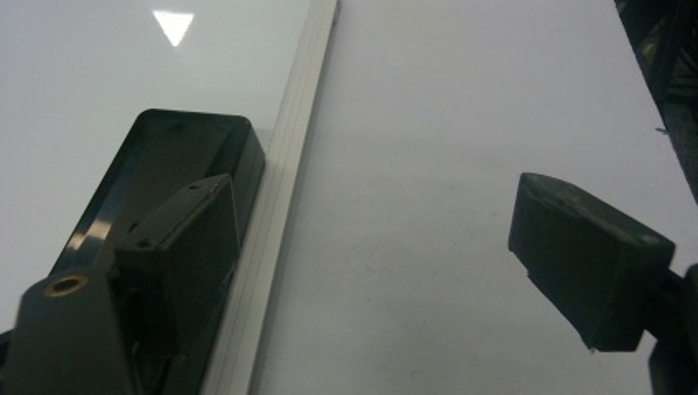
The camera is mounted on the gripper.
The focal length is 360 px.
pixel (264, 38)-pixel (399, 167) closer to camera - Pixel (399, 167)
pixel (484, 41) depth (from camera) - 230 millimetres
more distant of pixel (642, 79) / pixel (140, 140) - Pixel (642, 79)
